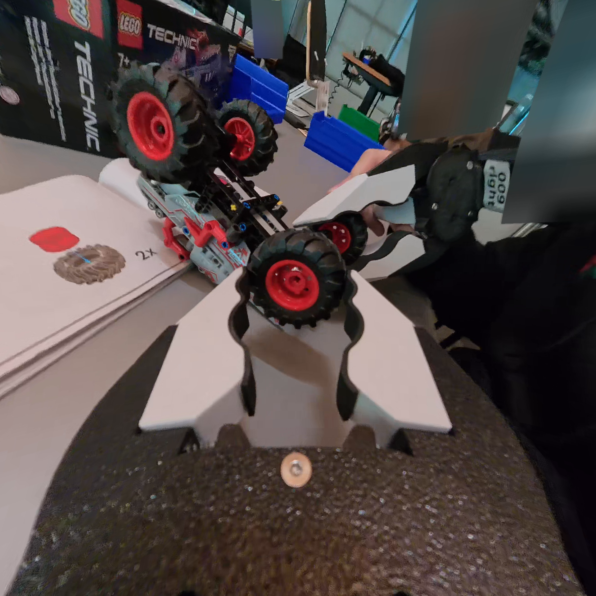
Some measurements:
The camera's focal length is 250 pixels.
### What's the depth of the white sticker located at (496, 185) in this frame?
19.5 centimetres or so.

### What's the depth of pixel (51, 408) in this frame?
12.3 centimetres or so.

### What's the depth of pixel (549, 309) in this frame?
26.9 centimetres or so.

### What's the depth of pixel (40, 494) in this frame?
10.4 centimetres or so.

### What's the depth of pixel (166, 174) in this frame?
14.5 centimetres or so.

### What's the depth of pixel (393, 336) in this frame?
8.9 centimetres or so.

